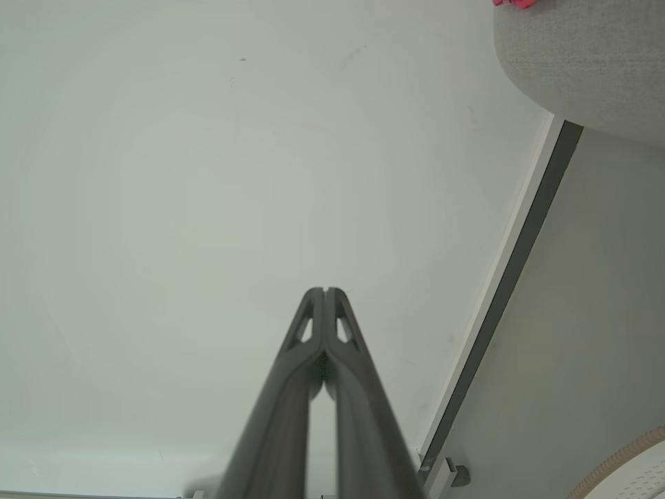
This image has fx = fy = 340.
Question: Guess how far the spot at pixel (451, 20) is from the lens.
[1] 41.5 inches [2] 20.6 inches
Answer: 2

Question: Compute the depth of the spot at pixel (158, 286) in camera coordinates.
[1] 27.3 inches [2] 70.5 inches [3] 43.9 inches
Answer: 1

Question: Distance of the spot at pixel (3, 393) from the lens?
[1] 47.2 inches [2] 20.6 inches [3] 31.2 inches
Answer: 3

